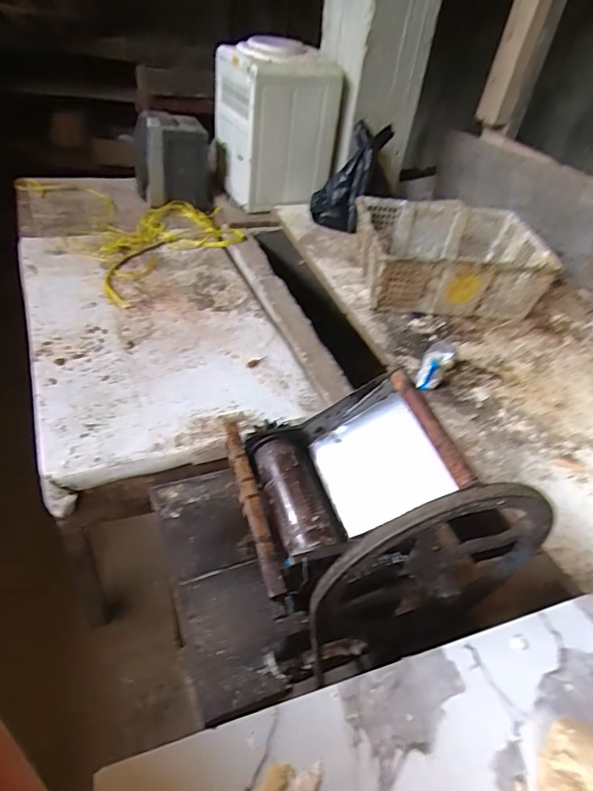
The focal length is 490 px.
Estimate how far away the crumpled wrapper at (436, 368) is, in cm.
106.7
